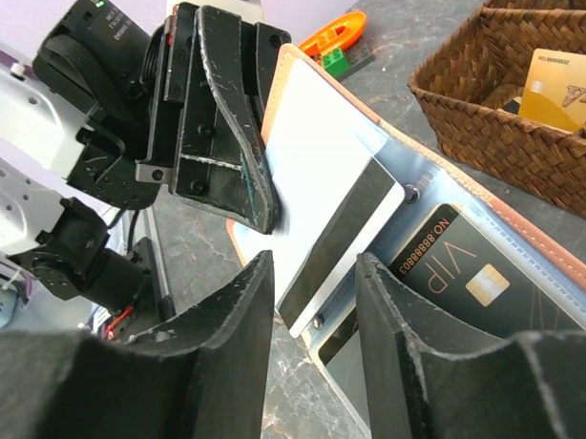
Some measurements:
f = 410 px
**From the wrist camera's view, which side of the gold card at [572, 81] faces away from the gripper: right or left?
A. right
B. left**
A

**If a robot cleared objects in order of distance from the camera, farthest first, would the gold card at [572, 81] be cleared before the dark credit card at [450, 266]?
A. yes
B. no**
A

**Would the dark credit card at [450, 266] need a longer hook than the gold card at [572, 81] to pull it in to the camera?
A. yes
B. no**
B

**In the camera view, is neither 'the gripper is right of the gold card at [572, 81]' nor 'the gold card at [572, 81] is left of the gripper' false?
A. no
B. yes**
A

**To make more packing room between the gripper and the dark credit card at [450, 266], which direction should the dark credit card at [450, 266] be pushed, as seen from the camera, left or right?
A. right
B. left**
A

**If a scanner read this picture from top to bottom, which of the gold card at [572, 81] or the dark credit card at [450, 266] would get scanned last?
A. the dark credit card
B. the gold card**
A

